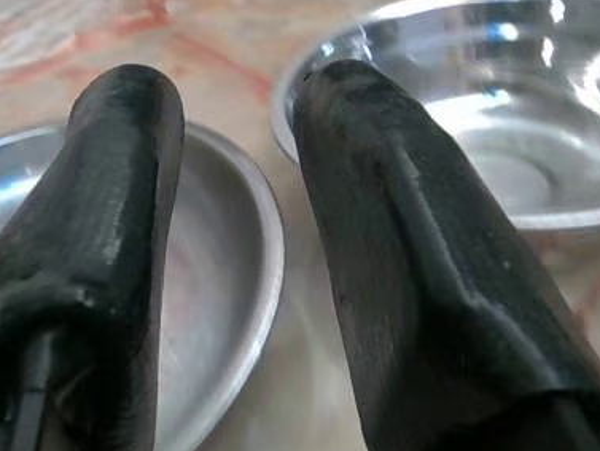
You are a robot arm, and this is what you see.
How far is pixel (174,54) from me, looking through this camera, in cm?
~37 cm
How far is pixel (382,442) from me, looking through this camera, in cm?
~8 cm
How far is pixel (505,58) from me, looking through this camera, in cm?
~24 cm
How far is pixel (349,321) from me, looking through this camera, in cm?
~8 cm
How far is pixel (325,378) from me, looking through this camera, in cm?
~17 cm
